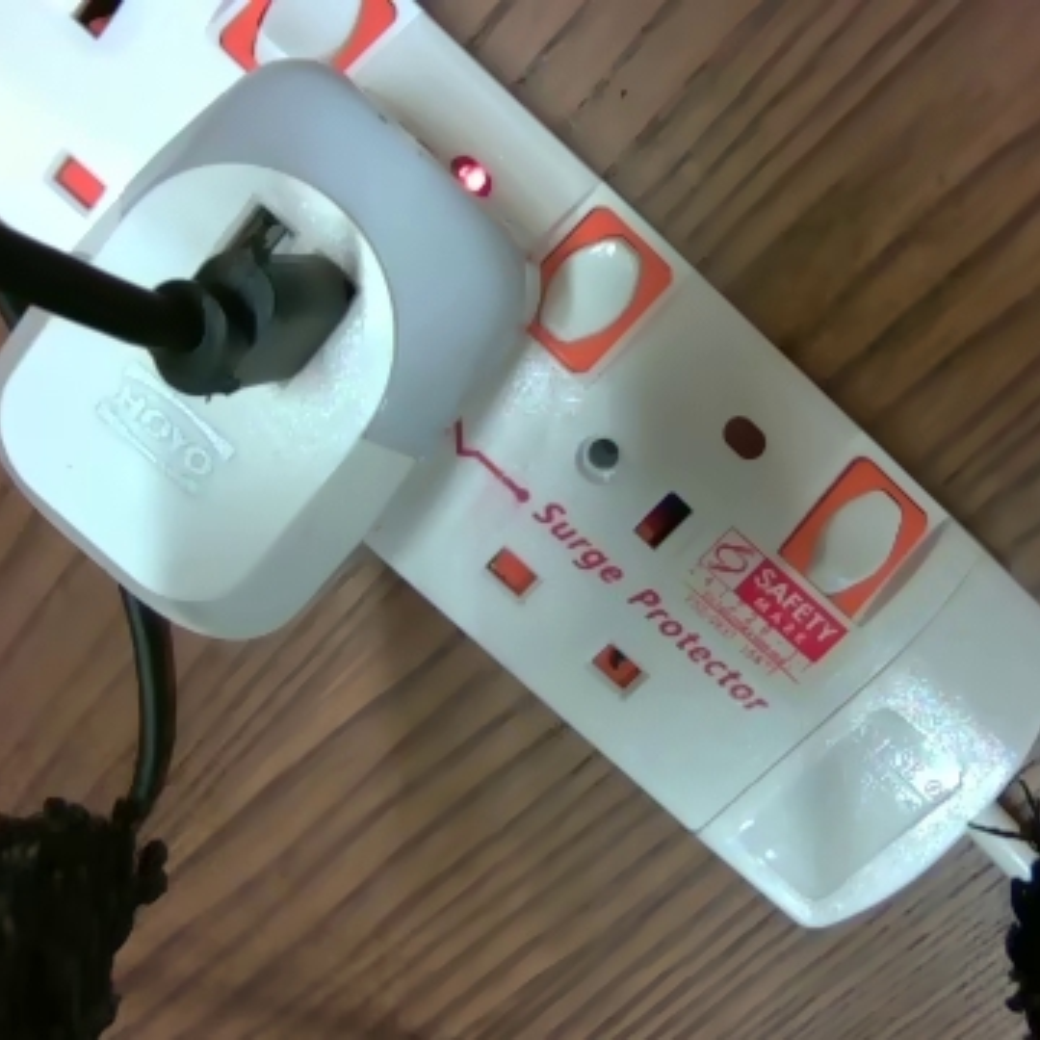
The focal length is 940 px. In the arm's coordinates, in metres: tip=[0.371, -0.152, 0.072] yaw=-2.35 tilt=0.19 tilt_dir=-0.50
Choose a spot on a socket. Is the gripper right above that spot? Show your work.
Socket: pixel (680, 579)
Where the gripper would land: (607, 661)
Error right in the picture ≈ 0.011 m
Error up in the picture ≈ 0.013 m
Picture right, in the arm's axes = (cos(yaw), sin(yaw)) = (cos(-2.35), sin(-2.35)) = (-0.703, -0.711)
Picture up, in the arm's axes = (-sin(yaw), cos(yaw)) = (0.711, -0.703)
Move = error right × picture right + error up × picture up = 0.011 × (-0.703, -0.711) + 0.013 × (0.711, -0.703) = (0.002, -0.017) m
Goal = tip + move = (0.371, -0.152) + (0.002, -0.017) = (0.373, -0.169) m
Length of the move = √(0.002² + (-0.017)²) = 0.017 m
Lined up (within 0.02 m)? 0.017 < 0.02, so yes
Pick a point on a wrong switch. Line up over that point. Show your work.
Wrong switch: pixel (596, 290)
Where the gripper would land: (607, 661)
Error right in the picture ≈ -0.002 m
Error up in the picture ≈ 0.056 m
Picture right, in the arm's axes = (cos(yaw), sin(yaw)) = (cos(-2.35), sin(-2.35)) = (-0.703, -0.711)
Picture up, in the arm's axes = (-sin(yaw), cos(yaw)) = (0.711, -0.703)
Move = error right × picture right + error up × picture up = -0.002 × (-0.703, -0.711) + 0.056 × (0.711, -0.703) = (0.041, -0.038) m
Goal = tip + move = (0.371, -0.152) + (0.041, -0.038) = (0.412, -0.190) m
Length of the move = √(0.041² + (-0.038)²) = 0.056 m
Lined up already (within 0.02 m)? 0.056 ≥ 0.02, so no
